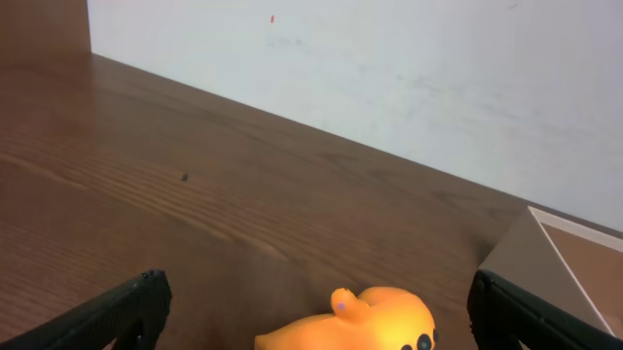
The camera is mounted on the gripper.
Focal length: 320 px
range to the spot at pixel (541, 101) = 521mm.
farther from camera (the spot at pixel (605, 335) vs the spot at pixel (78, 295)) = The spot at pixel (78, 295).
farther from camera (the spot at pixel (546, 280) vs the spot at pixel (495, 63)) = The spot at pixel (495, 63).
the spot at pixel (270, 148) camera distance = 507mm.
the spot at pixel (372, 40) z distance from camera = 524mm.
